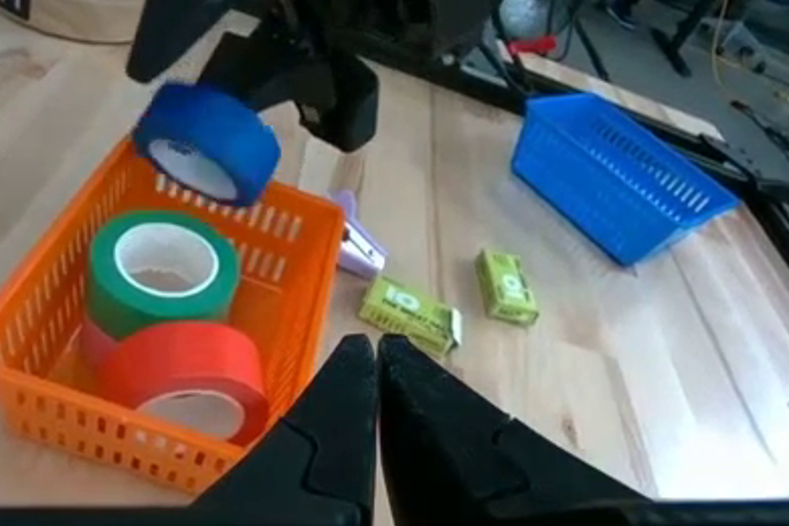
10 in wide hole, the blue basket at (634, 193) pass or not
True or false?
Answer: True.
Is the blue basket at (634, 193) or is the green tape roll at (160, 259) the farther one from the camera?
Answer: The blue basket.
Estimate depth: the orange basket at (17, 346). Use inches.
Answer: Roughly 9.5 in.
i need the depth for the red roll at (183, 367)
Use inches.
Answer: Roughly 8.7 in.
